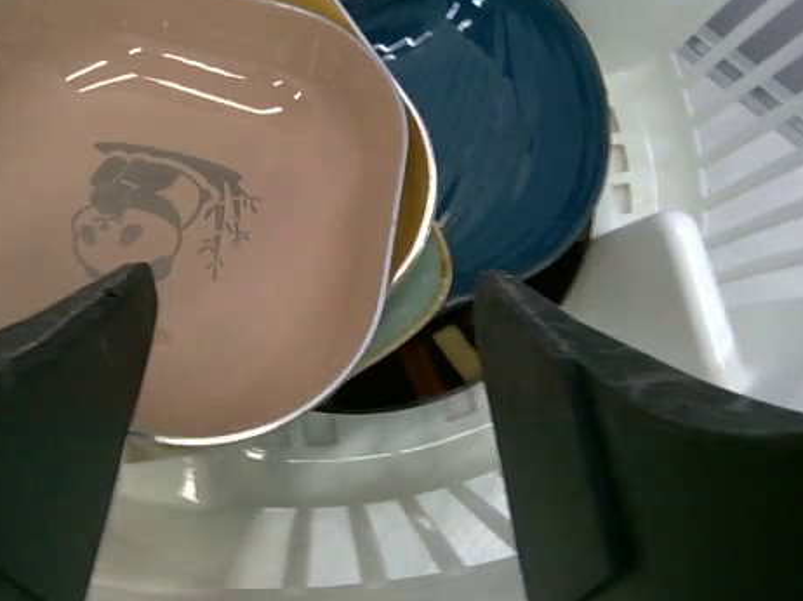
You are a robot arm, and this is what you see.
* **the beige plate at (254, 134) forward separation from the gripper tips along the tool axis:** 7.5 cm
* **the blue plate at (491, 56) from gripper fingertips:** 19.1 cm
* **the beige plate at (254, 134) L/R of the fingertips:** Left
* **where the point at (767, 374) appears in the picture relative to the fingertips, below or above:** Below
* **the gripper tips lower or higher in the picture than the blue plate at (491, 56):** Lower
